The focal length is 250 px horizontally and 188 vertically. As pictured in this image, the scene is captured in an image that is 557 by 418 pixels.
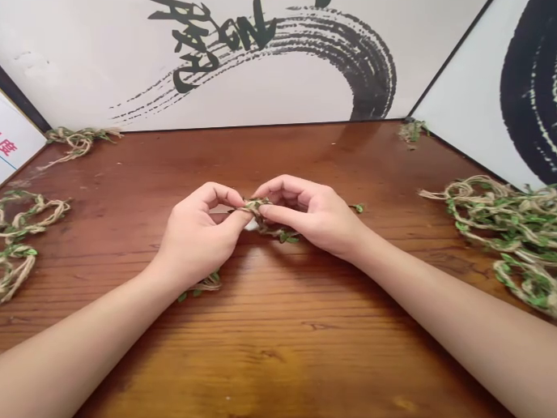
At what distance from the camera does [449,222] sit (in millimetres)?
361

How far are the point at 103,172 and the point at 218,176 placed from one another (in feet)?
0.61

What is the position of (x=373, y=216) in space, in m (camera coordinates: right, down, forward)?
(0.114, 0.010, 0.350)

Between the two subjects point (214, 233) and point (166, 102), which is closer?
point (214, 233)

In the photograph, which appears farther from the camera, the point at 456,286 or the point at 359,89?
the point at 359,89

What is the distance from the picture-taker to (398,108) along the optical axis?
1.748 ft

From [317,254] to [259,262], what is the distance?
66 millimetres

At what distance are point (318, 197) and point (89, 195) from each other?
0.31 meters

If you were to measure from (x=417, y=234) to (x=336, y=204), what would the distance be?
14.1 cm

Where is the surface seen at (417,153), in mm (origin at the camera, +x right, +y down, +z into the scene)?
(230, -128, 475)

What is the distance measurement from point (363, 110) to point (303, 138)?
5.74 inches

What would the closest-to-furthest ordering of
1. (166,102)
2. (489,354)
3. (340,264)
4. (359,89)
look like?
(489,354)
(340,264)
(166,102)
(359,89)

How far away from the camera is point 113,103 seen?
1.237 feet

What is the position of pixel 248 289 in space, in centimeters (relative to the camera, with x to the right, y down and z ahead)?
(-3.2, 10.6, 26.5)

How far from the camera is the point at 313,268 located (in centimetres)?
29.3

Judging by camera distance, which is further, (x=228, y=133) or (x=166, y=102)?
(x=228, y=133)

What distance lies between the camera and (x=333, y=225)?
24.0 cm

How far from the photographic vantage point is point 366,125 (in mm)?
547

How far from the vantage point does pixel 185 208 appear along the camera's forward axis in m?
0.23

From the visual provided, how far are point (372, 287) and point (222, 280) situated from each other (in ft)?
0.49

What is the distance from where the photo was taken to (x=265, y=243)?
1.027 feet

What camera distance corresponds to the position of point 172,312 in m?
0.24

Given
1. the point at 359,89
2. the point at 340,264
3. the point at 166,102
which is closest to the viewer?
the point at 340,264
